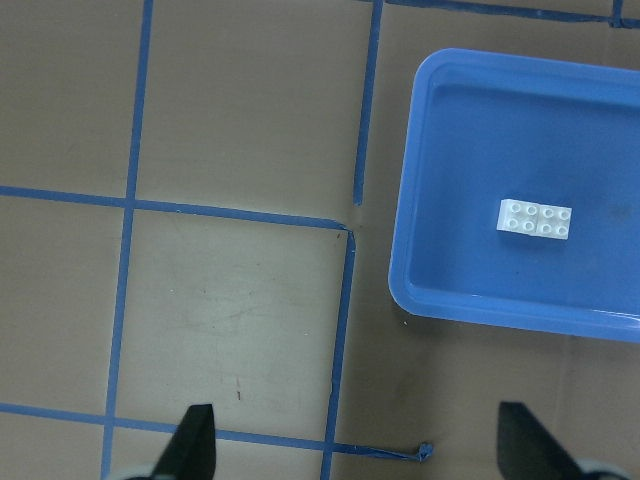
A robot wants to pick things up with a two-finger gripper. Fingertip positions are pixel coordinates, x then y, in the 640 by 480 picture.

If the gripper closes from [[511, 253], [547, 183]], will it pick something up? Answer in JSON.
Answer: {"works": true}

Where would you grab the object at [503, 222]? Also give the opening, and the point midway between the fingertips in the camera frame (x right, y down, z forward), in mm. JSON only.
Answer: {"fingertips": [[525, 244], [534, 194]], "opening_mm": 53, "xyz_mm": [214, -20, 481]}

